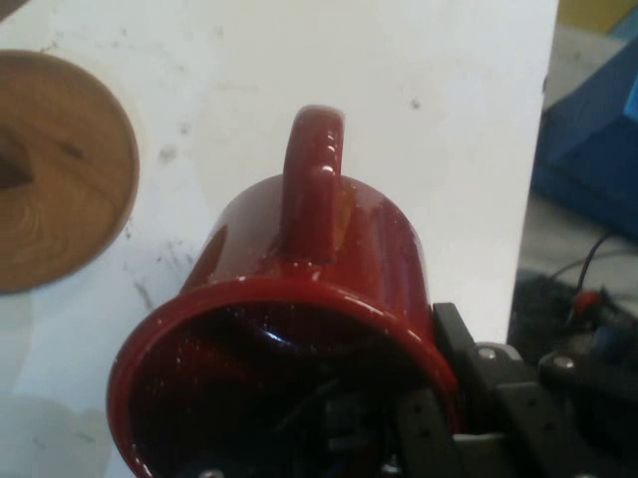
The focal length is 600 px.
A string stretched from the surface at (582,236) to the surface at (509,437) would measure 99 centimetres.
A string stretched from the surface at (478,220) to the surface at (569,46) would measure 75 centimetres.
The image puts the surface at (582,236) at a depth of 101 centimetres.
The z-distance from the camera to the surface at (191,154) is 38 centimetres.
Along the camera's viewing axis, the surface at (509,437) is 11 centimetres out.
